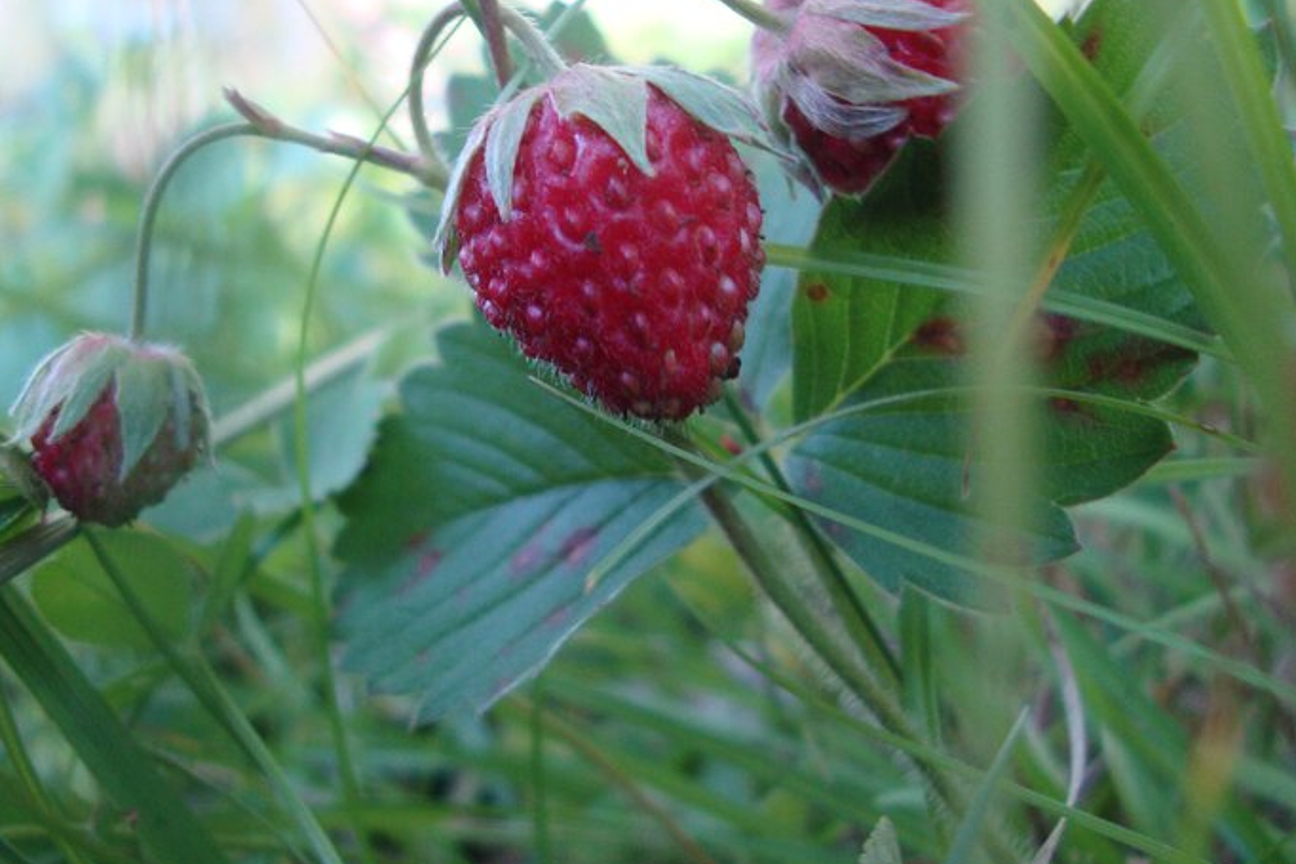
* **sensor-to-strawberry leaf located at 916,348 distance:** 0.103 metres
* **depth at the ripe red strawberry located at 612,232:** 0.093 metres
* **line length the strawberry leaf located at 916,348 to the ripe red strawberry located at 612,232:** 0.020 metres
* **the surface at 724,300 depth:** 0.094 metres
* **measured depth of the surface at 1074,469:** 0.098 metres
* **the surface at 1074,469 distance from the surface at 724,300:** 0.020 metres
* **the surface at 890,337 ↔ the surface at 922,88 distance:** 0.014 metres
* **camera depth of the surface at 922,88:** 0.095 metres
